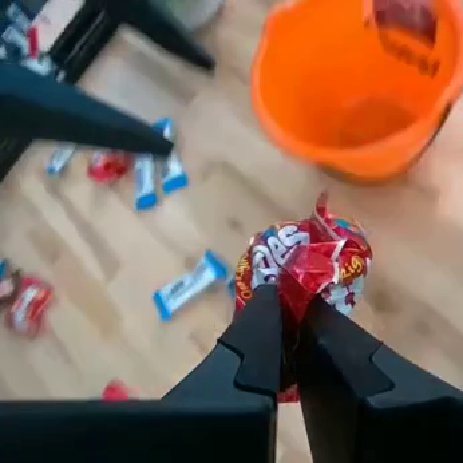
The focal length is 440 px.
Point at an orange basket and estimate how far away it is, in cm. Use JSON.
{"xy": [361, 68], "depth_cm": 42.7}
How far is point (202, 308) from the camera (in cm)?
47.8
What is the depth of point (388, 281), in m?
0.41
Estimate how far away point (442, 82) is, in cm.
36.2
